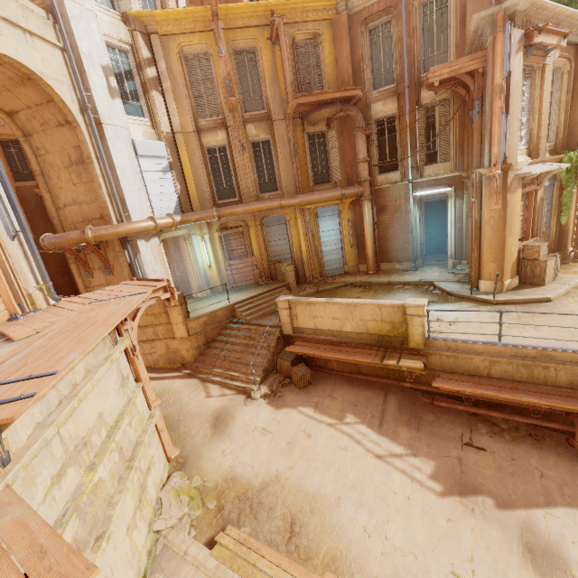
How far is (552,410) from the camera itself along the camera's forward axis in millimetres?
7621

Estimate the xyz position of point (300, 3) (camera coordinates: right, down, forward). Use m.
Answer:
(0.50, -12.68, 12.82)

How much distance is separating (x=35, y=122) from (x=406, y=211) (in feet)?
52.4

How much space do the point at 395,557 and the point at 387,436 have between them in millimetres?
2917

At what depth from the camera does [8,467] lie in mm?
3508

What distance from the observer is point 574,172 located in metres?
12.2

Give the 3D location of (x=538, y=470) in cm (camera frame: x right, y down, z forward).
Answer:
(631, 460, 730)

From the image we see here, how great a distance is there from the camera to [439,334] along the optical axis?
29.5ft

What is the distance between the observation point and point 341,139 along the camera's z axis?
1510 cm

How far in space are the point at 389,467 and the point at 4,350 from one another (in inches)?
352

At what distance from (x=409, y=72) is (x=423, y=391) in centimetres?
1352

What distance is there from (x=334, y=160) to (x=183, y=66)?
323 inches

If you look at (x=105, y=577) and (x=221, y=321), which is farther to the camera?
(x=221, y=321)

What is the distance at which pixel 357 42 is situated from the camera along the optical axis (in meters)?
13.5

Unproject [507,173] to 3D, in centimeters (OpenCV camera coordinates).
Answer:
(734, -388, 973)

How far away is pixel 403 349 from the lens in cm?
934

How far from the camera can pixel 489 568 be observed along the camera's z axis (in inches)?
229

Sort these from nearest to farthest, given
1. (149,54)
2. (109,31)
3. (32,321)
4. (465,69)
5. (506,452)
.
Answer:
(32,321) < (506,452) < (465,69) < (109,31) < (149,54)

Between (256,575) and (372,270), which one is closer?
(256,575)

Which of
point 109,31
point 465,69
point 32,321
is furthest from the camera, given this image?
point 109,31

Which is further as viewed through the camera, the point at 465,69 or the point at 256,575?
the point at 465,69

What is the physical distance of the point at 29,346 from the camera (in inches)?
185

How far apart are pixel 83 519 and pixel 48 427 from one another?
5.55 ft
